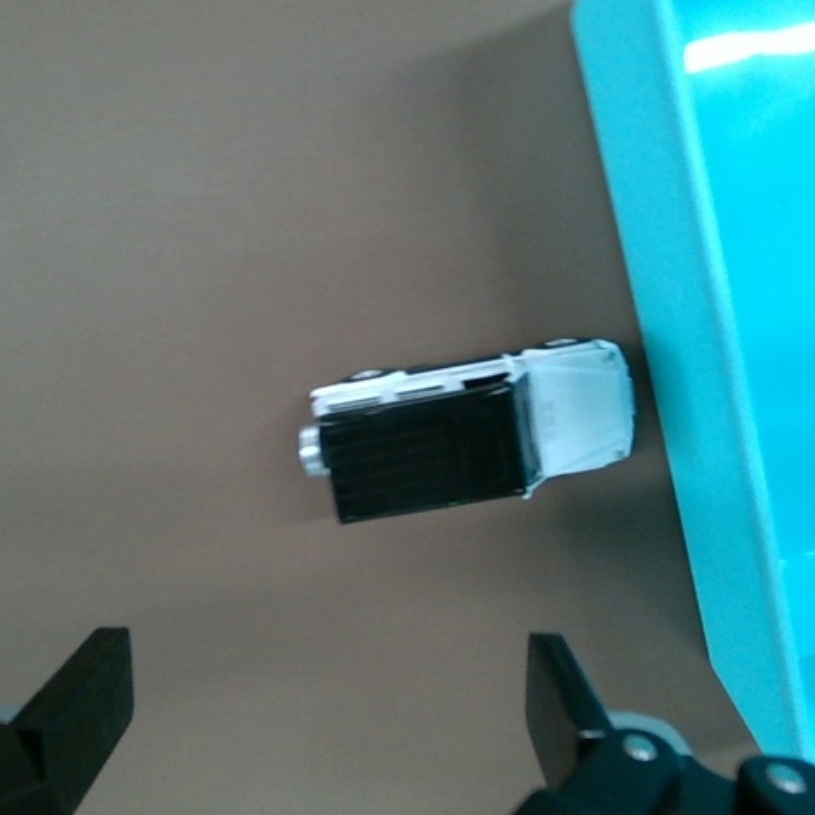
What move in the plane perpendicular to the gripper's axis makes the tool tip face the turquoise bin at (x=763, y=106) head-on in mm? Format: JSON Count right and down as positive.
=> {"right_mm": 160, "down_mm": -161}
How far in front of the end effector tip, along its axis, is the turquoise bin in mm? Format: JSON
=> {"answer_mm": 111}
